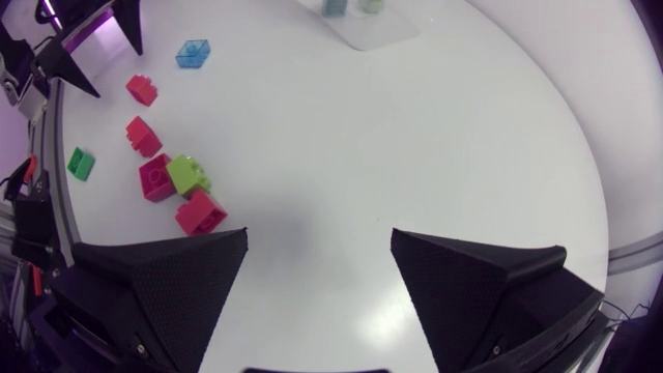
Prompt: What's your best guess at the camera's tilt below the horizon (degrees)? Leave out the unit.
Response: 72

